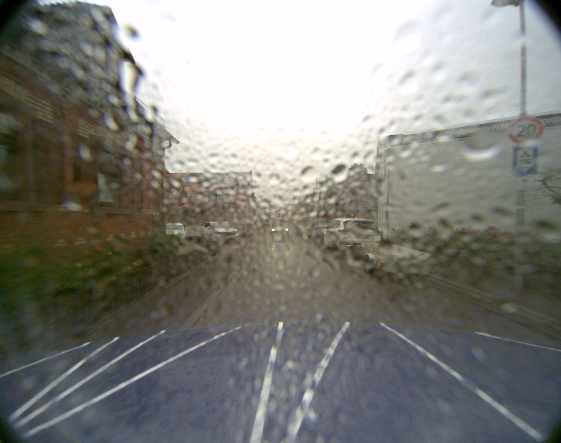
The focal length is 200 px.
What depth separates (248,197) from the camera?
79.7 feet

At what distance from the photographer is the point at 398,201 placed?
10480 mm

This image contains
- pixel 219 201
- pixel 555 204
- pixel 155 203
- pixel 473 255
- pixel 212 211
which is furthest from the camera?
pixel 219 201

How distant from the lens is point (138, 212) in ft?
19.9

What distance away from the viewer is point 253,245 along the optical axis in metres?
13.1

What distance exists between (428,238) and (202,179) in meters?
25.3

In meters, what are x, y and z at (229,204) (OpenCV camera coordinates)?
(-6.06, -2.26, 23.15)

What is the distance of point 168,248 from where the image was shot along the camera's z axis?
6.51m

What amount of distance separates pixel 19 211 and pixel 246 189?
2179 centimetres

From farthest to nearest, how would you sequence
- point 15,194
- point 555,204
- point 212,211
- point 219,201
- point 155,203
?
point 219,201 → point 212,211 → point 555,204 → point 155,203 → point 15,194

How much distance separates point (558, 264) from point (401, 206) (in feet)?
23.0

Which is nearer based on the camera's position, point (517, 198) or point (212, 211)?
point (517, 198)

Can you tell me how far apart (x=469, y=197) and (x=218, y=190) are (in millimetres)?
21731

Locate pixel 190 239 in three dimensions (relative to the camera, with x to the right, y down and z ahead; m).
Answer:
(-7.99, 1.41, 17.28)

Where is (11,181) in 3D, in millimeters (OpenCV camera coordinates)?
(-4620, -723, 3373)

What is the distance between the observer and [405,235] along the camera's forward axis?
28.9 feet

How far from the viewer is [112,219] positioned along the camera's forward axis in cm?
520

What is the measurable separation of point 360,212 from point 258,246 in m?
16.9

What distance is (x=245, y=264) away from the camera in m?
7.49

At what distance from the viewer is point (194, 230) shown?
17347mm

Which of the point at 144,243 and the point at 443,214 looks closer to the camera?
the point at 144,243

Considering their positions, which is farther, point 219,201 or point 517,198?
point 219,201

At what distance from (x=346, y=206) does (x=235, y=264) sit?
20.5m
